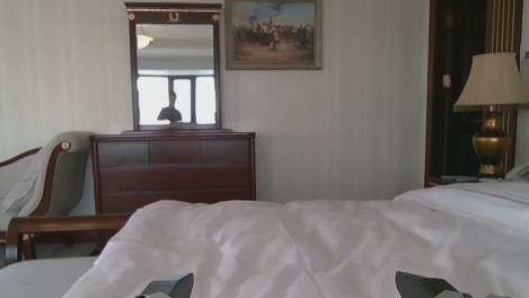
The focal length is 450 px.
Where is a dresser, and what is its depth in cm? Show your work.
Position in the image: (146, 167)
Edge pixels: (94, 174), (254, 164)
Size in pixels = sqrt((254 - 94)**2 + (174 - 164)**2) = 160 px
Physical size ~ 113.8 cm
Depth = focal length * physical size / size in pixels = 450 * 113.8 / 160 = 320.1 cm
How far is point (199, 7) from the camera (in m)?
3.487
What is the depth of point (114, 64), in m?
3.531
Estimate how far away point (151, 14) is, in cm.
345.1
